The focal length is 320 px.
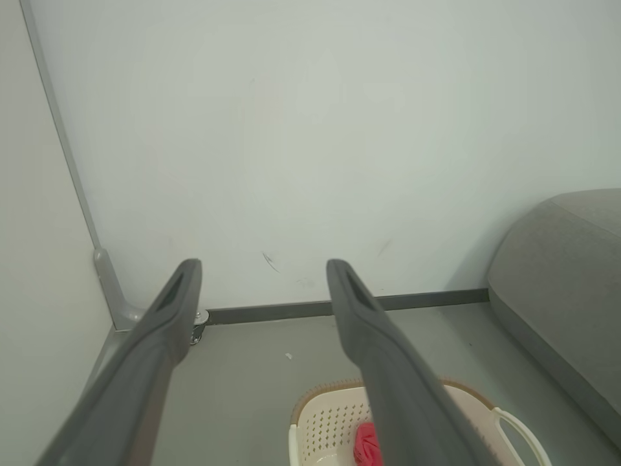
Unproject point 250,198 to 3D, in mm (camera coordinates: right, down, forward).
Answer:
(-117, -67, 613)

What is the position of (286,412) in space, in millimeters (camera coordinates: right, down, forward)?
(-43, 328, 584)

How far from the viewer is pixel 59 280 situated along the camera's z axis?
453mm

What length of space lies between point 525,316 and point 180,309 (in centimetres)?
76.3

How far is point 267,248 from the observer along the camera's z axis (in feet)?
2.228

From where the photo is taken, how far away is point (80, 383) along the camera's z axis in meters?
0.495

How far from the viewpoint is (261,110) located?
0.536 m

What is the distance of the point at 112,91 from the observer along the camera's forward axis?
0.472 m

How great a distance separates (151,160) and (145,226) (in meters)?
0.138

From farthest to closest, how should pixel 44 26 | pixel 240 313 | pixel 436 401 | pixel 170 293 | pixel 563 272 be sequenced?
pixel 240 313 > pixel 563 272 > pixel 44 26 > pixel 170 293 > pixel 436 401

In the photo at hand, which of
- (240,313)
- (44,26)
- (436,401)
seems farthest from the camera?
(240,313)

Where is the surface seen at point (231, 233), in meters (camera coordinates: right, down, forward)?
(-0.163, 0.001, 0.643)

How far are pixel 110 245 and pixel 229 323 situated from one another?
324 millimetres

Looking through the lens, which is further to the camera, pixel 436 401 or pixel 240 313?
pixel 240 313

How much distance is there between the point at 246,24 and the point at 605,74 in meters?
0.657

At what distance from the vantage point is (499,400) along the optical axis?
25.50 inches

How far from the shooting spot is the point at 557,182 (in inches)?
28.47

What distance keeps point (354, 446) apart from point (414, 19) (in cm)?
67.3

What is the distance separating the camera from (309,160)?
0.599 meters

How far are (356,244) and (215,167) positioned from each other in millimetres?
344

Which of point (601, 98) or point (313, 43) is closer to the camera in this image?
point (313, 43)

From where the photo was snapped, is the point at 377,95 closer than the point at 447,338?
Yes

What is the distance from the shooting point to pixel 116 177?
21.15 inches
